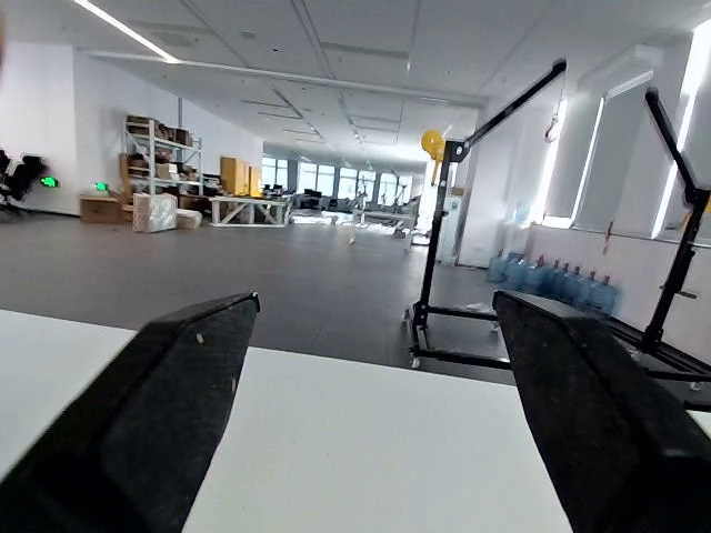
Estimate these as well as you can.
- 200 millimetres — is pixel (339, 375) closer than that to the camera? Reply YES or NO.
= NO
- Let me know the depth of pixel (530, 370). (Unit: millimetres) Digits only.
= 81
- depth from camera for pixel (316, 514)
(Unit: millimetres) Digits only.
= 237
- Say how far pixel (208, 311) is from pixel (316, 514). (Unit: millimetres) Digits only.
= 223
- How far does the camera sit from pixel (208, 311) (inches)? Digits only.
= 3.0
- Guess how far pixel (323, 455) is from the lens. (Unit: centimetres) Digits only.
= 29.1
